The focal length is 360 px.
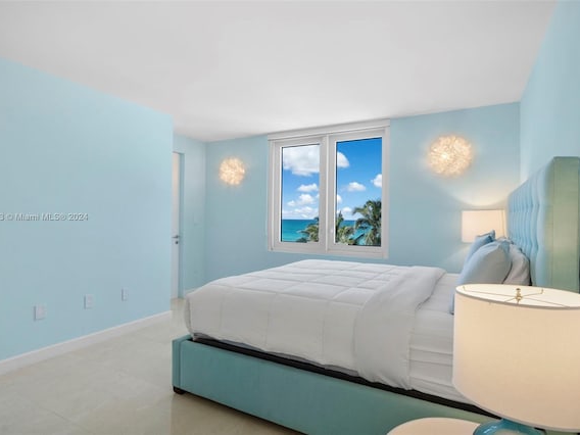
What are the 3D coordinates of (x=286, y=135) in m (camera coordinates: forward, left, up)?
(4.94, 0.05, 1.14)

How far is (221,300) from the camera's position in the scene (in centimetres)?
232

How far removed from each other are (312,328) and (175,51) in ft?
7.09

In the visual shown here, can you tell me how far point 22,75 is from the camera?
285cm

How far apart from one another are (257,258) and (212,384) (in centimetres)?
297

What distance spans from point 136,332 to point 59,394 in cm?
131

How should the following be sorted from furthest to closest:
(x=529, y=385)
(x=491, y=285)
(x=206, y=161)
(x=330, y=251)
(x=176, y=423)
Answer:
(x=206, y=161)
(x=330, y=251)
(x=176, y=423)
(x=491, y=285)
(x=529, y=385)

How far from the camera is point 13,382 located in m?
2.58

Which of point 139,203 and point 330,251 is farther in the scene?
point 330,251

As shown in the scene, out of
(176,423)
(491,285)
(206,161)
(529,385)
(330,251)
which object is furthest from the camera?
(206,161)

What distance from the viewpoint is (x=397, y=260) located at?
4.21 metres

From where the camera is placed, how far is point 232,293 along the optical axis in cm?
232

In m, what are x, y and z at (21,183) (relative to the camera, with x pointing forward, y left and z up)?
(2.85, 2.18, 0.28)

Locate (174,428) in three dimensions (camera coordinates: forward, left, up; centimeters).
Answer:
(206, 68, -123)

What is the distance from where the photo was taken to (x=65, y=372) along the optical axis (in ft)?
9.04

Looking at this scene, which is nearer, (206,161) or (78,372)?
(78,372)

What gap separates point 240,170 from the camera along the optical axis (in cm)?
532

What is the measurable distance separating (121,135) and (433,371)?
352 centimetres

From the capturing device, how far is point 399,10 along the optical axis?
209 cm

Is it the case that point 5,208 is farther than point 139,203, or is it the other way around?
point 139,203

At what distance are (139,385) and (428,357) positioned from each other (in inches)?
79.7

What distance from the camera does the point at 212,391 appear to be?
89.1 inches

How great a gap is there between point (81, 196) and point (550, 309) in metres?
3.57
